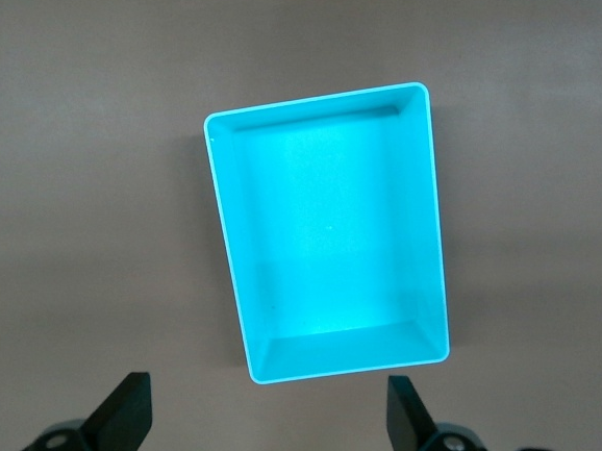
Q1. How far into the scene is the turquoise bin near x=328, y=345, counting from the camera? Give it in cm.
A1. 54.0 cm

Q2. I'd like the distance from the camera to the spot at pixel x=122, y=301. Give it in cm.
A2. 57.5 cm

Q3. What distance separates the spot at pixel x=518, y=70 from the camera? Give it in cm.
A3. 52.0 cm

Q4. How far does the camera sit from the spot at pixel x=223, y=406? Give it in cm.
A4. 59.9 cm

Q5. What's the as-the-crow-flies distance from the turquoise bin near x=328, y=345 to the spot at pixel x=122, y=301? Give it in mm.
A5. 301 mm

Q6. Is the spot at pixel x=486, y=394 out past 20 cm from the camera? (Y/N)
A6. Y

